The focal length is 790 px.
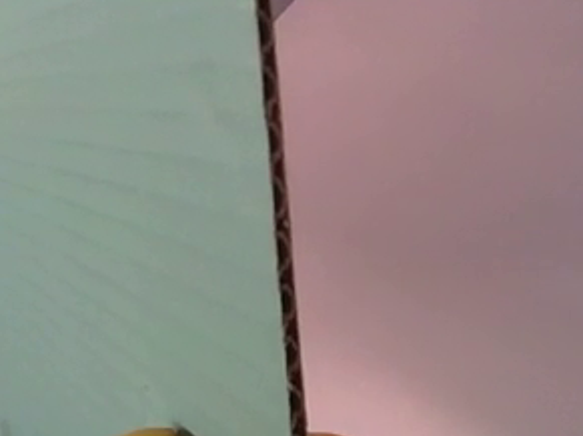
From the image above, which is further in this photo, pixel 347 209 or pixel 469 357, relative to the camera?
pixel 347 209

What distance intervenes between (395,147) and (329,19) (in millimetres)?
257

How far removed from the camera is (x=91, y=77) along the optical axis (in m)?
0.100

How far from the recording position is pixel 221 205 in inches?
2.99

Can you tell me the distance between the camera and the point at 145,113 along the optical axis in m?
0.088

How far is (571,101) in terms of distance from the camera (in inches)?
18.56

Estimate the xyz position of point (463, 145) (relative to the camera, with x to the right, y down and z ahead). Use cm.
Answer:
(11.0, -4.8, 51.0)

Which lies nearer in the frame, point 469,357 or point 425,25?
point 469,357

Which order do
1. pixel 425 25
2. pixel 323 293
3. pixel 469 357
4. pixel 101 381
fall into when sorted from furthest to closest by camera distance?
pixel 425 25
pixel 323 293
pixel 469 357
pixel 101 381

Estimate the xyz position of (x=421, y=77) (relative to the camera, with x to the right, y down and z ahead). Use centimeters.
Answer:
(9.7, -10.7, 59.2)

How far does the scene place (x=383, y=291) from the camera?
472 mm

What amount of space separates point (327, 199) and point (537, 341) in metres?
0.221

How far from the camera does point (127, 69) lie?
0.295ft

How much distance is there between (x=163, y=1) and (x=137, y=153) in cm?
2.0

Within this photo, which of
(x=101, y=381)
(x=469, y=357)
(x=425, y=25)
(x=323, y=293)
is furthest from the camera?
(x=425, y=25)

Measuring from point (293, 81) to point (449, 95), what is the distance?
0.210 m

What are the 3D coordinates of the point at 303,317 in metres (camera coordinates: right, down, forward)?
(0.007, 0.062, 0.503)

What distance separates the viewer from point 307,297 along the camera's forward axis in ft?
1.685

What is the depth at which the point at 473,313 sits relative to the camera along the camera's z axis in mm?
419

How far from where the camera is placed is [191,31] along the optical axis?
7.5cm

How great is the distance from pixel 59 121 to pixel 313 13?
0.718 m
